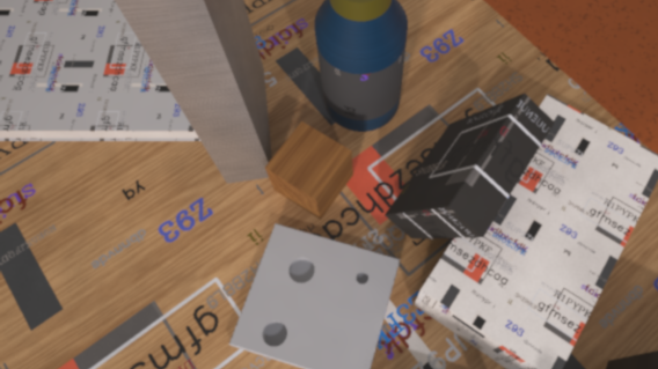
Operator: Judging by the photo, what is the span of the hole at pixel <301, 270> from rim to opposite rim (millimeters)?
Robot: 14
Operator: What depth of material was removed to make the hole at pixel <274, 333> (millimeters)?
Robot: 7
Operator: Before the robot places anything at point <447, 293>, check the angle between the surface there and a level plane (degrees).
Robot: 0
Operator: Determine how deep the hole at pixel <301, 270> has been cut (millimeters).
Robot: 6
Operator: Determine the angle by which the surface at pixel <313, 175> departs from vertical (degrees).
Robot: 90
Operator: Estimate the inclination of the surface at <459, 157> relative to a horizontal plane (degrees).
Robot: 64
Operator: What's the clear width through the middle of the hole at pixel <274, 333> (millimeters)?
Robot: 13
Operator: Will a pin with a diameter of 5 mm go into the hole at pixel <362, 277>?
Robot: Yes
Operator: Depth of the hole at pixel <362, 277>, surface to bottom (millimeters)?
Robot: 5
